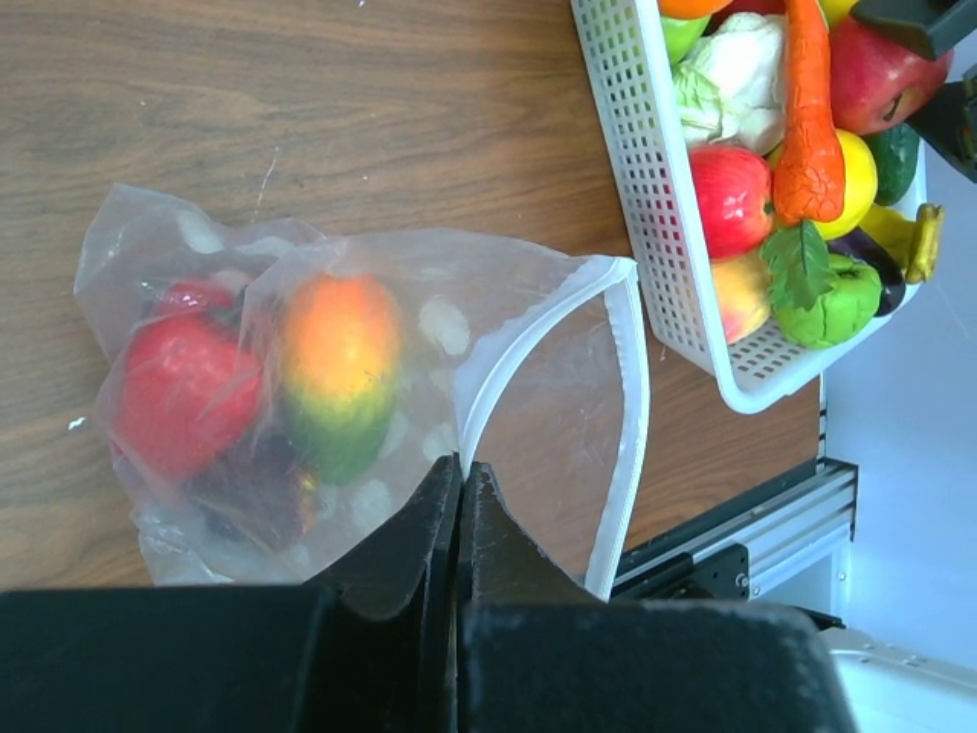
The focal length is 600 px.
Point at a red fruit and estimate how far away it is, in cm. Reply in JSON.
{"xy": [730, 176], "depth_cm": 37.3}
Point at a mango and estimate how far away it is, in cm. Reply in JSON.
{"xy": [741, 278], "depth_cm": 42.7}
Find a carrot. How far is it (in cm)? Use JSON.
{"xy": [809, 176], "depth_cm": 35.5}
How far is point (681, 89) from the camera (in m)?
0.386
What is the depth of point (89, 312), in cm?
29.8
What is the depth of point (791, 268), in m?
0.381
